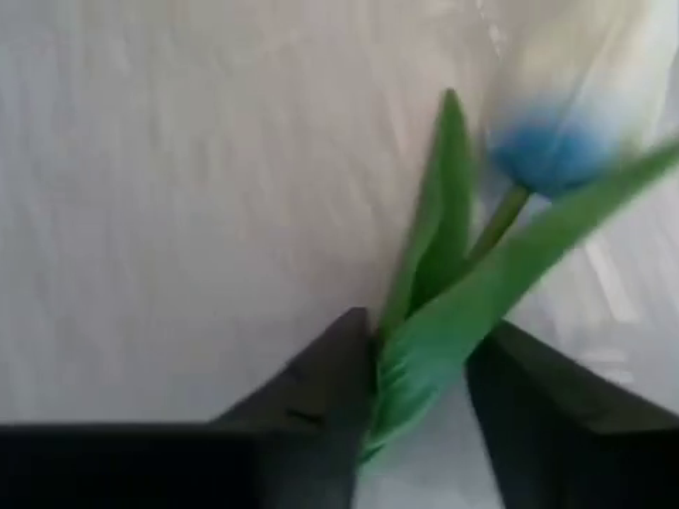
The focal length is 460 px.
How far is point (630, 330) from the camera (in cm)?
10.4
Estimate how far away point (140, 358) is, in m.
0.12
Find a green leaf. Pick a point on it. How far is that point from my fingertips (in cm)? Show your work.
Where the fingertips would meet: pixel (413, 331), depth ≈ 10.9 cm
Green leaf: pixel (437, 238), depth ≈ 10.4 cm
Ahead = object depth − fingertip depth = 10.4 − 10.9 = -0.5 cm
Right of the fingertips ≈ 0.5 cm
Down from the fingertips ≈ -2.2 cm
Total distance = √(ahead² + right² + down²) = √((-0.5)² + 0.5² + (-2.2)²) = 2.3 cm
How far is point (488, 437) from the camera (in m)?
0.09
